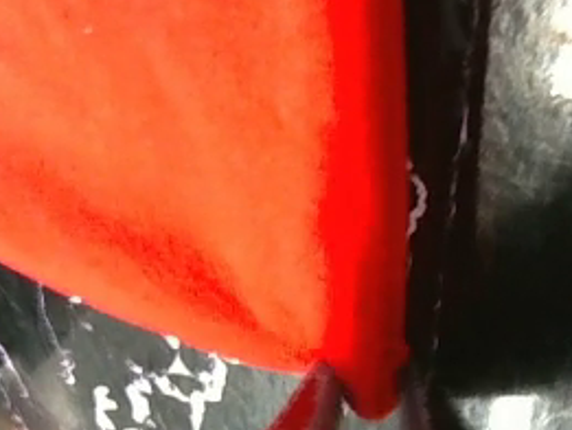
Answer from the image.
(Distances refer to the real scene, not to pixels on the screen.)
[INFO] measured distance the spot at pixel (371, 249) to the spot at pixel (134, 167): 1.9 inches
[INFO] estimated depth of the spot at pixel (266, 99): 4.8 inches
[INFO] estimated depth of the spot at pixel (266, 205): 5.2 inches
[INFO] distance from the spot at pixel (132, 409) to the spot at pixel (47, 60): 4.6 inches
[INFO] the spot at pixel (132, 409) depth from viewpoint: 9.4 inches
